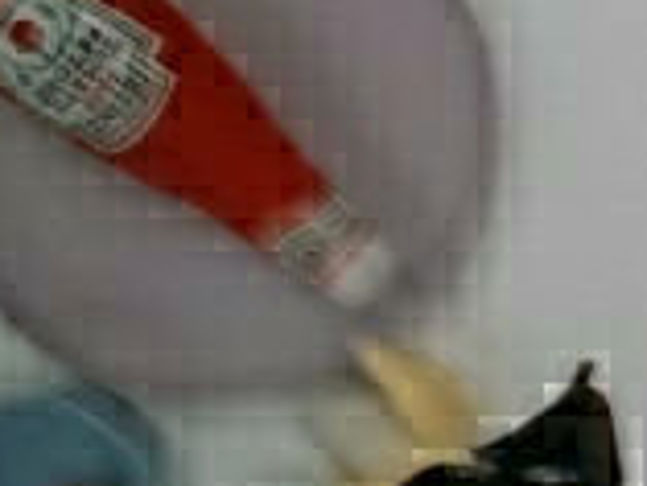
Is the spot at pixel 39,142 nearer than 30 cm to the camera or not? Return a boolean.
False
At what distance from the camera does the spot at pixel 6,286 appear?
Approximately 0.63 m
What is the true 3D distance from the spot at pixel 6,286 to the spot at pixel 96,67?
Approximately 0.12 m
